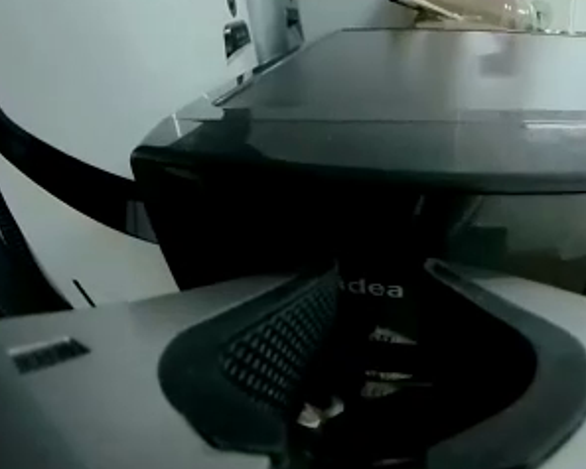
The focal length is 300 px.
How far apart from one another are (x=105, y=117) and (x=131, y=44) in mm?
85

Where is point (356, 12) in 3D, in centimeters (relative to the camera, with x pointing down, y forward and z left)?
(-102.6, 111.5, -25.0)

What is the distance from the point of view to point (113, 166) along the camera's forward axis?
34.4 centimetres

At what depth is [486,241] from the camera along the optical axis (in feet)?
0.299

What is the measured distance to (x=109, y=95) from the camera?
301mm

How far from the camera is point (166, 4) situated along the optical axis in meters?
0.284

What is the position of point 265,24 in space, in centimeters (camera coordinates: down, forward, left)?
(-61.8, 77.5, 12.1)

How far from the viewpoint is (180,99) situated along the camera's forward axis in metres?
0.353

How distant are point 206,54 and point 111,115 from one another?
0.487ft

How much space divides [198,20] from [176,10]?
0.040m

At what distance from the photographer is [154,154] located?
0.400 feet

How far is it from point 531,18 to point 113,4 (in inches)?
38.79

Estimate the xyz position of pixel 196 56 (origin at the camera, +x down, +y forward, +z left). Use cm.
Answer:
(-21.9, 35.0, 14.0)

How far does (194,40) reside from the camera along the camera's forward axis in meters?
0.339

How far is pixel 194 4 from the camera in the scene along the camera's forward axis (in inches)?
12.47

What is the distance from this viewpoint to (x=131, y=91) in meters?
0.310
